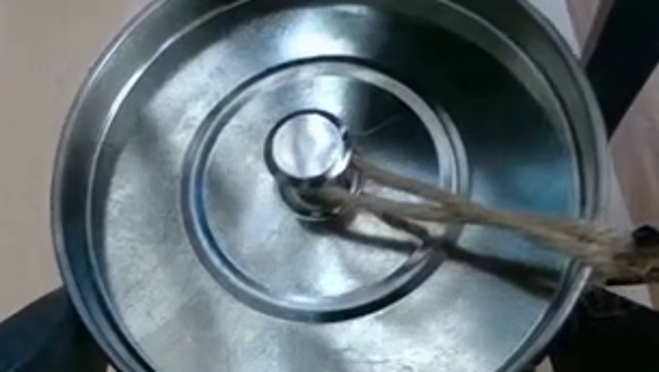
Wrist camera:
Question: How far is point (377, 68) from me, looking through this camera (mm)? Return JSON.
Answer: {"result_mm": 96}

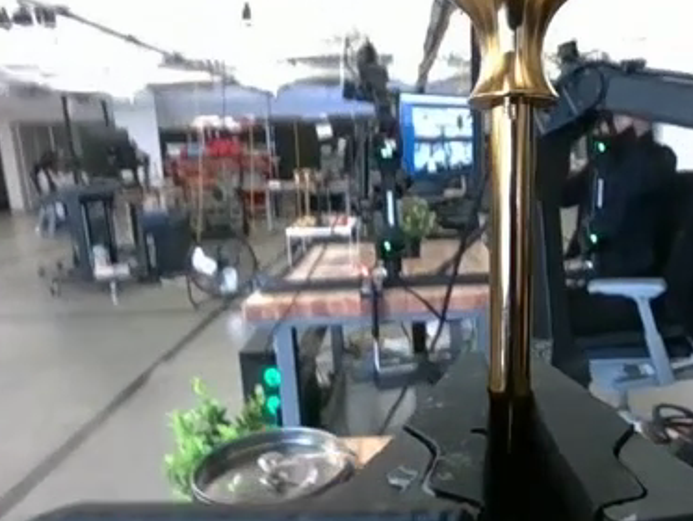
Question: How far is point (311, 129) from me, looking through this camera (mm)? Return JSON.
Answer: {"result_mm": 4925}

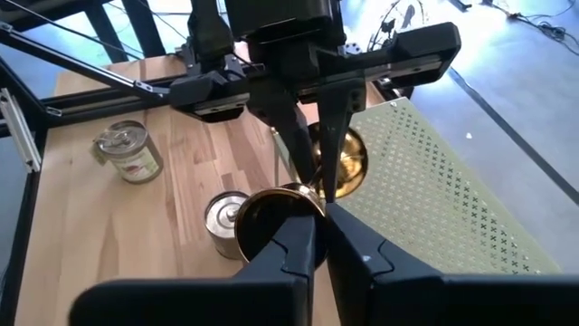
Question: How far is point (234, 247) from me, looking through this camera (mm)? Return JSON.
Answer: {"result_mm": 420}

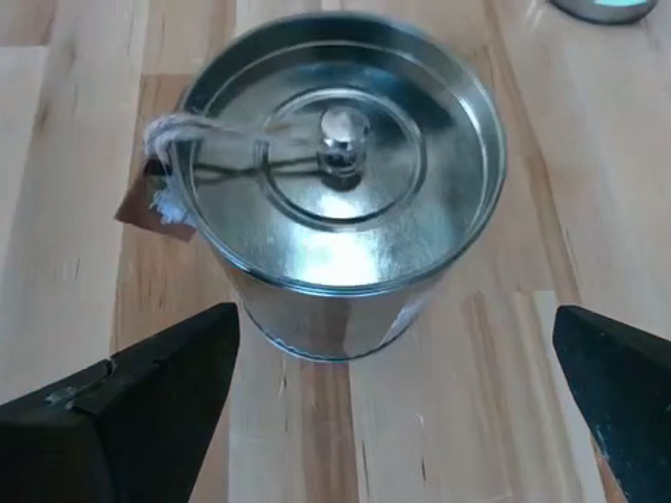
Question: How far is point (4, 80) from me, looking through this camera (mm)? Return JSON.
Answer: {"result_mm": 219}

